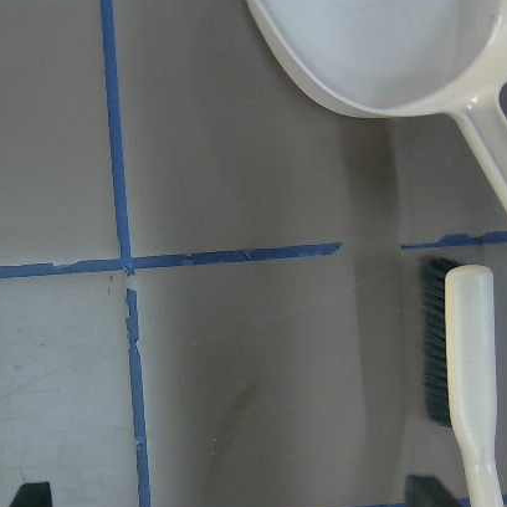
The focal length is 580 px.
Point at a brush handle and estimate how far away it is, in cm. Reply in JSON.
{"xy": [470, 282], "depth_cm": 45.4}
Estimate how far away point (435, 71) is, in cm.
48.3
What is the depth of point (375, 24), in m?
0.478
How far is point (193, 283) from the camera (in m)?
0.496
